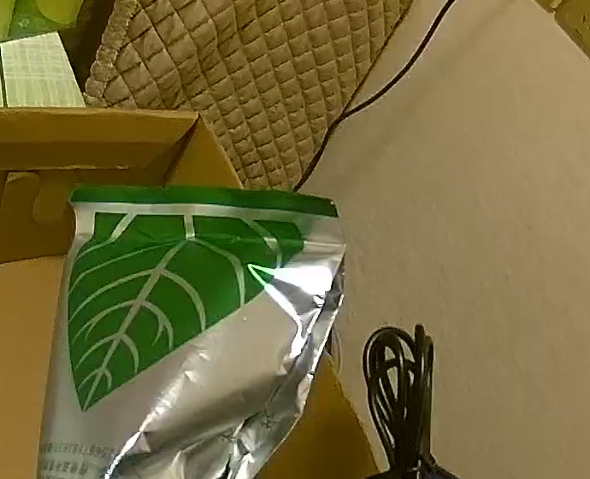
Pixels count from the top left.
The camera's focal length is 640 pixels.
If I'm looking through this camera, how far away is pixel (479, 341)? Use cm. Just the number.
79.2
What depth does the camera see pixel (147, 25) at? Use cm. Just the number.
65.7
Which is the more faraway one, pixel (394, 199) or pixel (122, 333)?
pixel (394, 199)
